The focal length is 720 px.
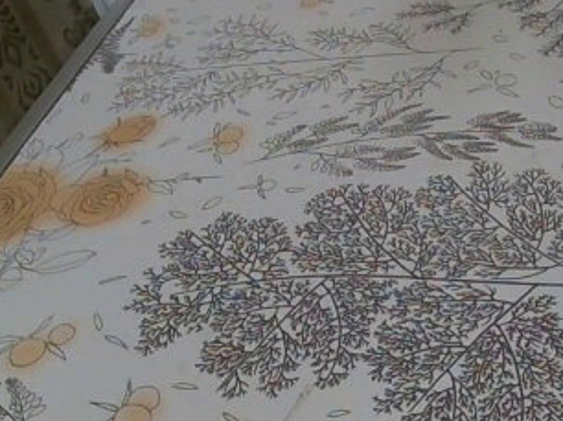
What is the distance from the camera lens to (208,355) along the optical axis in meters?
0.210

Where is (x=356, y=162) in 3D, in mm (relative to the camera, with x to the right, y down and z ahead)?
(27, -17, 254)

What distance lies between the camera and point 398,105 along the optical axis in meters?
0.272

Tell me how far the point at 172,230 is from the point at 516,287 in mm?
119

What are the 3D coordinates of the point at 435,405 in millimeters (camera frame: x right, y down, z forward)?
(39, 50, 177)

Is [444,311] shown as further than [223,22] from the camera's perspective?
No

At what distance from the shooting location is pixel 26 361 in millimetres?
228

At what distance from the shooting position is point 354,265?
0.719ft

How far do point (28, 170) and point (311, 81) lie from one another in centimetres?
11.8

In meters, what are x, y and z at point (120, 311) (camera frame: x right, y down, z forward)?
(-0.050, 0.032, 0.233)

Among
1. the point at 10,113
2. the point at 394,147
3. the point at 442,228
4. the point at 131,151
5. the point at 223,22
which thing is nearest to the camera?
the point at 442,228

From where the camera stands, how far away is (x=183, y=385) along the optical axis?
8.06 inches

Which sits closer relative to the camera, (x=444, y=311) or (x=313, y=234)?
(x=444, y=311)

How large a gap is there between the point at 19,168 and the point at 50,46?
0.561 ft

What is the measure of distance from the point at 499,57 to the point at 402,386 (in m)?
0.152

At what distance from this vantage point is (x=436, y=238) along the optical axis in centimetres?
21.8

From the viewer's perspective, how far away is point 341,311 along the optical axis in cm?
20.8

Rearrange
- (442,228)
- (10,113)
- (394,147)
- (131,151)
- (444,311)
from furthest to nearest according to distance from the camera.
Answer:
(10,113)
(131,151)
(394,147)
(442,228)
(444,311)

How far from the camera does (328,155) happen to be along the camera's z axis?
0.858 feet

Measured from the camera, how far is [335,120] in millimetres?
275

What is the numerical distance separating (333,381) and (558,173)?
0.101 meters

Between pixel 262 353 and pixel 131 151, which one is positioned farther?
pixel 131 151
